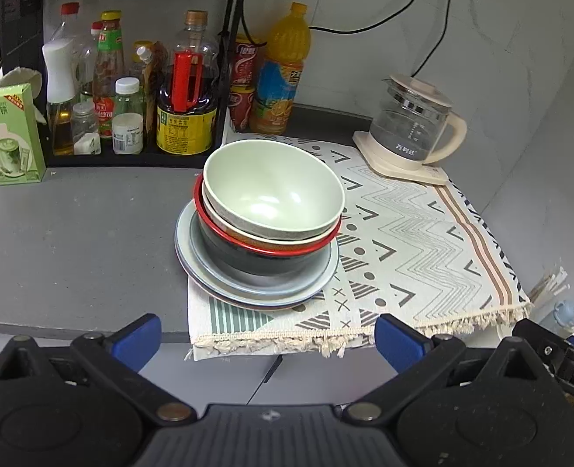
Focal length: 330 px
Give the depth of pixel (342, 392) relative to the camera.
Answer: 70.7cm
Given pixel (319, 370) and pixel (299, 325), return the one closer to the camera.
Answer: pixel (299, 325)
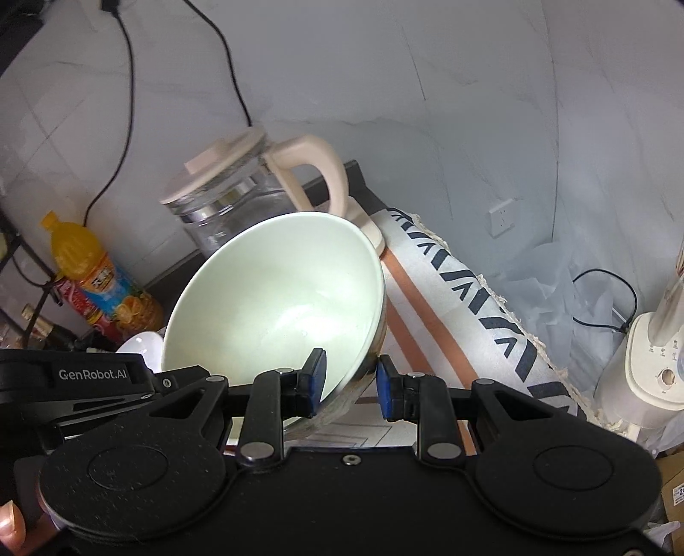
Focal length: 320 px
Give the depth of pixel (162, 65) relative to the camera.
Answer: 30.5cm
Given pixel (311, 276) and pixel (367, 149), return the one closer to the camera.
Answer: pixel (311, 276)
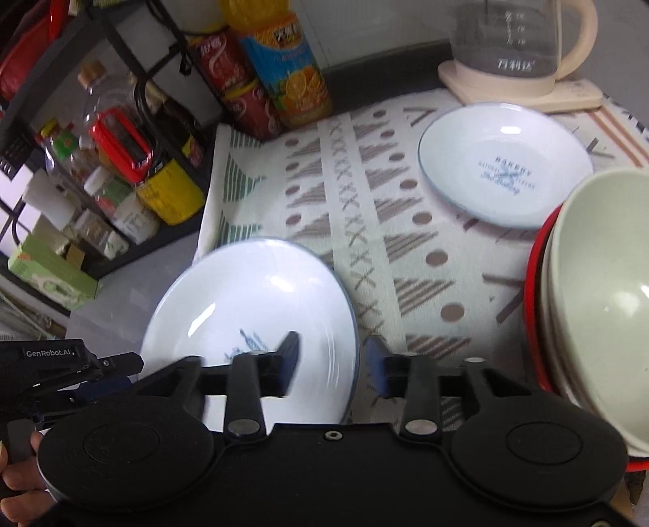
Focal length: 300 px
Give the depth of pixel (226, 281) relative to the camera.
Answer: 22.3cm
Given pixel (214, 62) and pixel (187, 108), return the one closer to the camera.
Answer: pixel (214, 62)
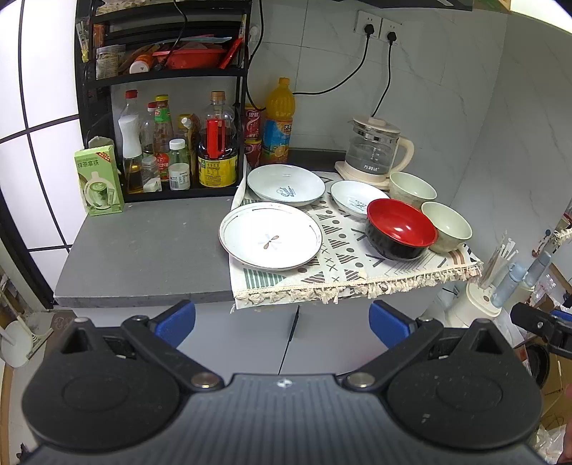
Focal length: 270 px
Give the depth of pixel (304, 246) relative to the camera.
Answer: 50.9cm
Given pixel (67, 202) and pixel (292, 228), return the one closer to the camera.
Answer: pixel (292, 228)
